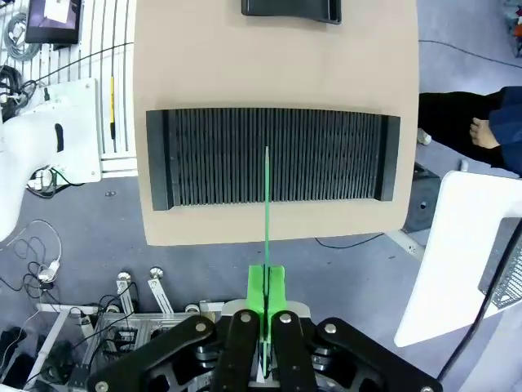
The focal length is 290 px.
(1) How wide must the gripper open to fit around the rack at <205, 156>, in meters? No need to be exact.
Solution: Something like 0.18 m.
